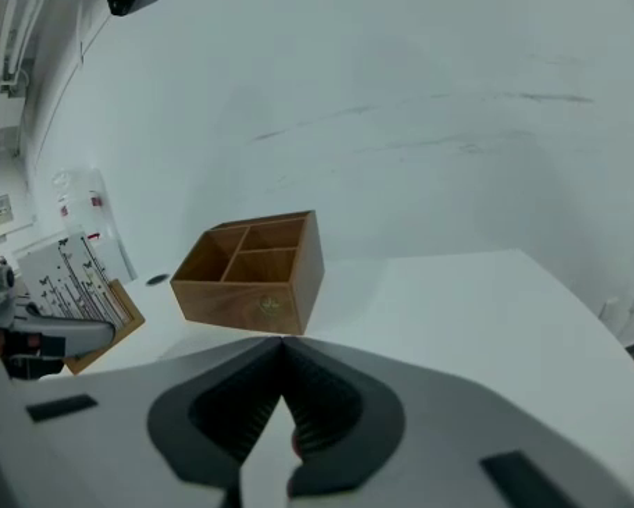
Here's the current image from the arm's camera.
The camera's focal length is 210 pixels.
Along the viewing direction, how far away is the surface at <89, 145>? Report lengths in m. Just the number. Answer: 0.743
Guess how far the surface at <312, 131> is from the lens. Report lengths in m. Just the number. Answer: 0.506
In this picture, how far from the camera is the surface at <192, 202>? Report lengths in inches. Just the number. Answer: 27.2
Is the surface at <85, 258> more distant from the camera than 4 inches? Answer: Yes.
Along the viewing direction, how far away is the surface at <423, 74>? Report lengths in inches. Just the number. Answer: 15.3
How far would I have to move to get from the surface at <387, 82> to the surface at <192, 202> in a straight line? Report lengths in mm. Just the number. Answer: 742
